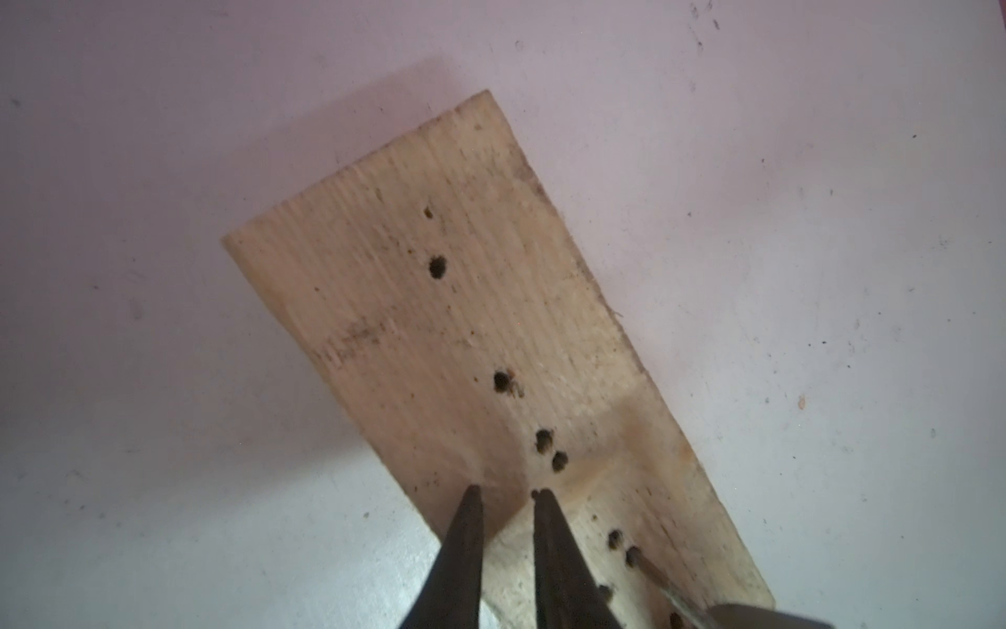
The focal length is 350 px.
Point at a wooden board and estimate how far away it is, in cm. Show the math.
Position in the image: (406, 339)
Opposite edges: (395, 478), (630, 345)
Size in pixels = sqrt((630 - 395)^2 + (478 - 345)^2) = 270 px
Actual size ≈ 8.0 cm
Depth = focal length * actual size / size in pixels = 350 * 8.0 / 270 = 10.4 cm
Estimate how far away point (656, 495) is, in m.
0.117
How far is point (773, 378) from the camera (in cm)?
18.6
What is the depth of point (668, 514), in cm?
11.8
